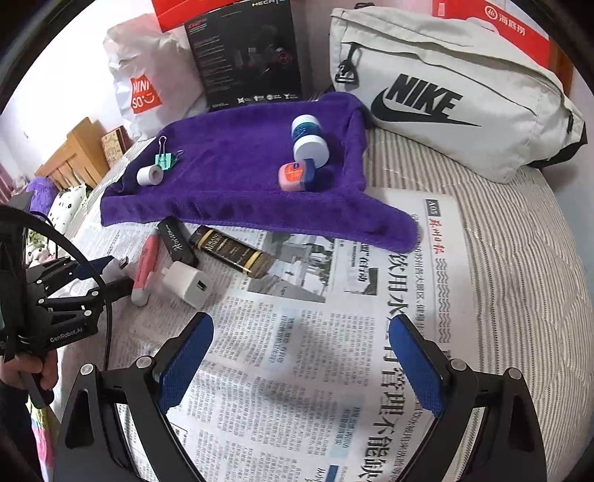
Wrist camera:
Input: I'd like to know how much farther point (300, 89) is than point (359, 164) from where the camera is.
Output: 15.8 cm
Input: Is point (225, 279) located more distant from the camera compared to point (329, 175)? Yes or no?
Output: no
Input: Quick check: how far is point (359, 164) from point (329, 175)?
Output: 4.6 cm
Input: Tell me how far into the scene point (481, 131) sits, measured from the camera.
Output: 17.3 cm
